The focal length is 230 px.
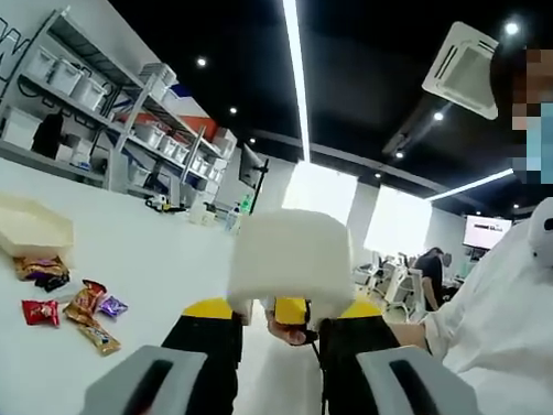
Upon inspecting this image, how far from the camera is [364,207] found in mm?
5523

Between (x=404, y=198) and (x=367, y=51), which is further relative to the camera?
(x=404, y=198)

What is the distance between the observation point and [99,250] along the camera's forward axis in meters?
0.341

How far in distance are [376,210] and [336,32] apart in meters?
4.480

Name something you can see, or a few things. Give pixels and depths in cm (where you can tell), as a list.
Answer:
- long strip light [294, 40]: 177.8 cm
- wrapped snacks [83, 305]
- shallow cream container [22, 225]
- broad white table [154, 248]: 52.2 cm

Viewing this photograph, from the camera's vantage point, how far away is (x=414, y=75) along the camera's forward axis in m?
2.043

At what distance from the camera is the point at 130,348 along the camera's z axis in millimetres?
164

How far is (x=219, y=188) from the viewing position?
5.300 meters

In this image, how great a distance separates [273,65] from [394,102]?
177.6cm

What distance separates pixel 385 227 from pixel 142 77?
5748mm

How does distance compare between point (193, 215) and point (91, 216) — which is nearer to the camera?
point (91, 216)

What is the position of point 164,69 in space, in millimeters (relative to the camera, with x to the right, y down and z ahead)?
(-1346, -1610, 2177)

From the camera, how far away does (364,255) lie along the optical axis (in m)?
5.194

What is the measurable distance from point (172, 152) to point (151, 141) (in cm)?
44.8

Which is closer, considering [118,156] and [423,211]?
[118,156]

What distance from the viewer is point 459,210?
16.336 feet

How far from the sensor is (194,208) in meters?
1.242

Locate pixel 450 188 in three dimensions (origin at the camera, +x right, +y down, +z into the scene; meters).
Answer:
(4.040, -0.370, 4.311)
